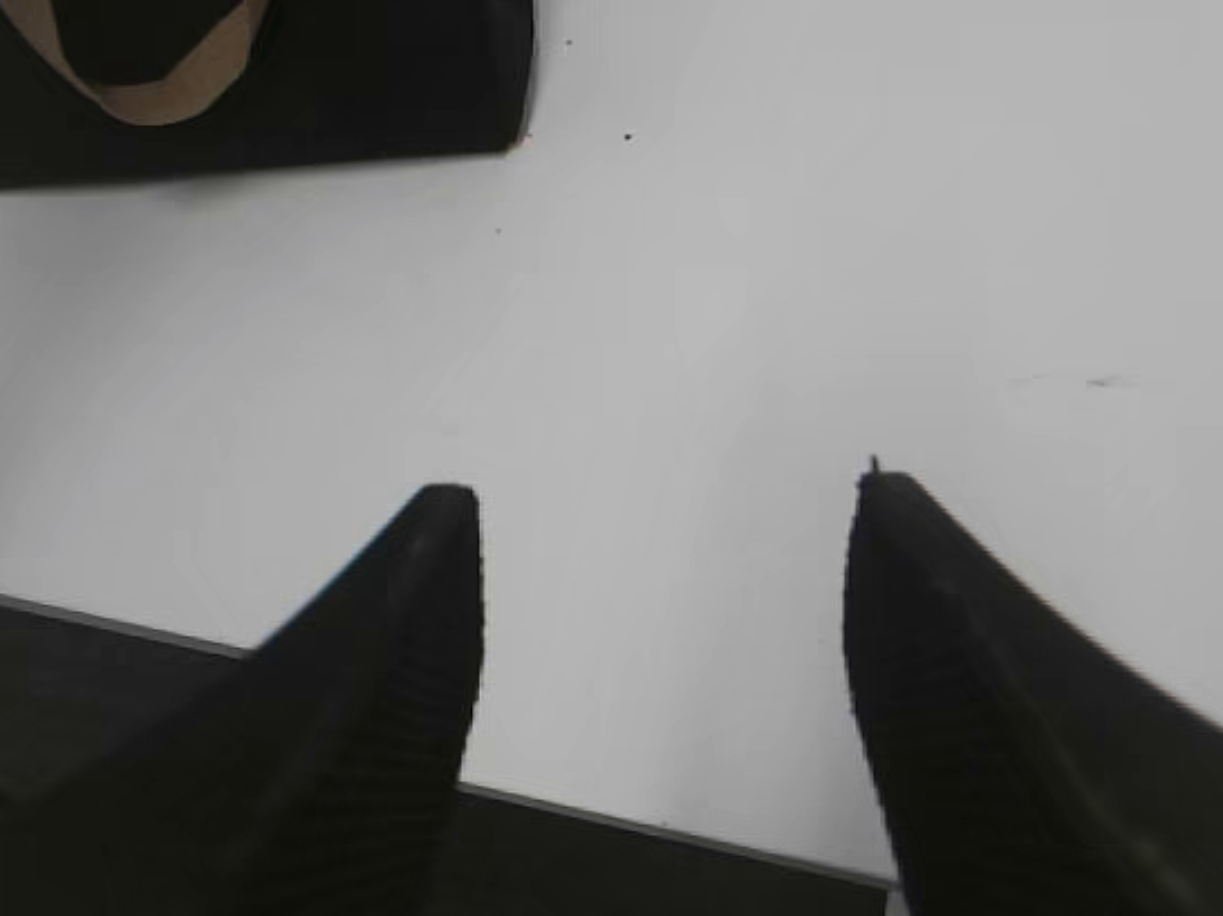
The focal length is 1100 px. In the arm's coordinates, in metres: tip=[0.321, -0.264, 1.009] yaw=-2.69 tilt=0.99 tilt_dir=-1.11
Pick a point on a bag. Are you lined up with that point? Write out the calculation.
Bag: at (184, 7)
Where the gripper would land if lowered vertically: (674, 877)
Gap right in the picture ≈ -0.181 m
Gap up in the picture ≈ 0.292 m
Picture right, in the arm's axes = (cos(yaw), sin(yaw)) = (cos(-2.69), sin(-2.69)) = (-0.900, -0.436)
Picture up, in the arm's axes = (-sin(yaw), cos(yaw)) = (0.436, -0.900)
Move = gap right · picture right + gap up · picture up = -0.181 · (-0.900, -0.436) + 0.292 · (0.436, -0.900) = (0.290, -0.184) m
New position = tip + move = (0.321, -0.264) + (0.290, -0.184) = (0.611, -0.448) m
Length of the move = √(0.290² + (-0.184)²) = 0.343 m
Lined up (within 0.02 m)? 0.343 ≥ 0.02, so no
